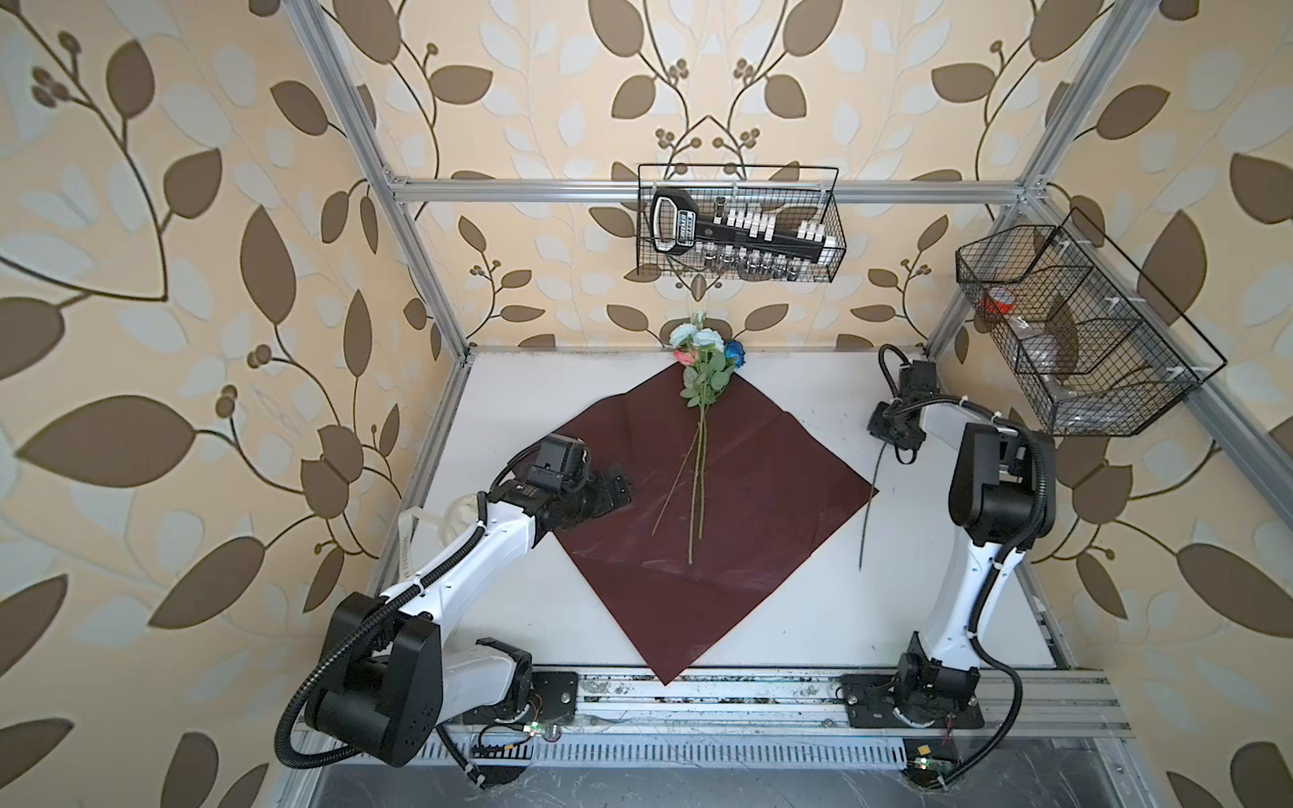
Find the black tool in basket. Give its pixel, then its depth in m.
(675, 227), 0.881 m
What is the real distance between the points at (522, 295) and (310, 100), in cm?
48.8
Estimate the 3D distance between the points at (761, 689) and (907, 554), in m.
0.356
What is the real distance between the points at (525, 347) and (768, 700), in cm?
92.6
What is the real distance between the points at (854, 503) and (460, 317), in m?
0.985
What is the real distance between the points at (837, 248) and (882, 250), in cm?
27.5
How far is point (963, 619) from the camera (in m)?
0.618
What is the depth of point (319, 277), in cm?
79.3
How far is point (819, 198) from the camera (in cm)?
93.3
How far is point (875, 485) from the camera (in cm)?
99.1
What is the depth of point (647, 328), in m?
1.224
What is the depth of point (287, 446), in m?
0.719
